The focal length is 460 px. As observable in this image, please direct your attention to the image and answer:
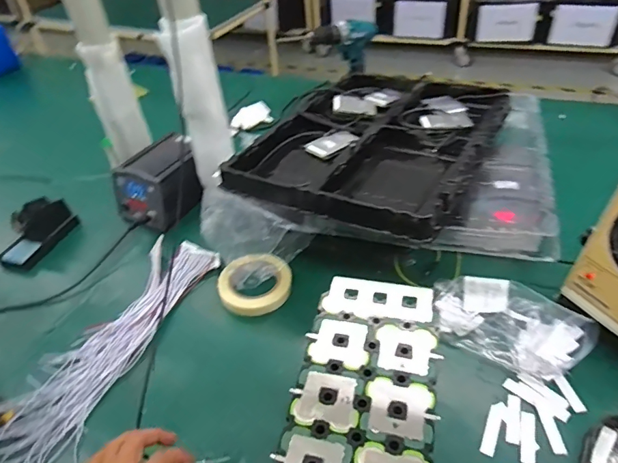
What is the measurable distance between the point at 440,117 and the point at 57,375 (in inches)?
29.73

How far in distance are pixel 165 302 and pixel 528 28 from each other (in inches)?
99.73

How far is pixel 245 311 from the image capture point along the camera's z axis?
2.322 feet

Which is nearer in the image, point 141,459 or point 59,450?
point 141,459

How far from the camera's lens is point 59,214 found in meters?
0.887

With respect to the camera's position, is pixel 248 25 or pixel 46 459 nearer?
pixel 46 459

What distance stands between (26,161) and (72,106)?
25.3 centimetres

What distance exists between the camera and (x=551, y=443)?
536 millimetres

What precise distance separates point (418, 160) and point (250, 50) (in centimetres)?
213.6

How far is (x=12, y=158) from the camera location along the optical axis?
1625 millimetres

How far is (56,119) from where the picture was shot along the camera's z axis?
165.4cm

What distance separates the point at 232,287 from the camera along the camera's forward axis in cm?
72.6

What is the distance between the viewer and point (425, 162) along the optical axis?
31.26 inches

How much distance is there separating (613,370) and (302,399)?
0.418m

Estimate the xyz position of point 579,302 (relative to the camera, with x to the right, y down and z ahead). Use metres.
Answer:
(0.365, 0.096, 0.623)

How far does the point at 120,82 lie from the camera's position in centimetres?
84.1

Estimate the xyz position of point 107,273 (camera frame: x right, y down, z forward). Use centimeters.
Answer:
(-35.0, 7.3, 79.4)

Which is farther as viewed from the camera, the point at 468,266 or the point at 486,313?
the point at 468,266

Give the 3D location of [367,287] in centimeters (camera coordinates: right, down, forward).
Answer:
(7.1, 6.9, 56.1)

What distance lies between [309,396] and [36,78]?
1623 millimetres

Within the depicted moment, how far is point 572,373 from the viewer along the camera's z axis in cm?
59.4

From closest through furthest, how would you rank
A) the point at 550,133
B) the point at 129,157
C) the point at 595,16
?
the point at 129,157, the point at 550,133, the point at 595,16

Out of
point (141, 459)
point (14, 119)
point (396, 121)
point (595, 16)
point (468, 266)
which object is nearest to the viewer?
point (141, 459)
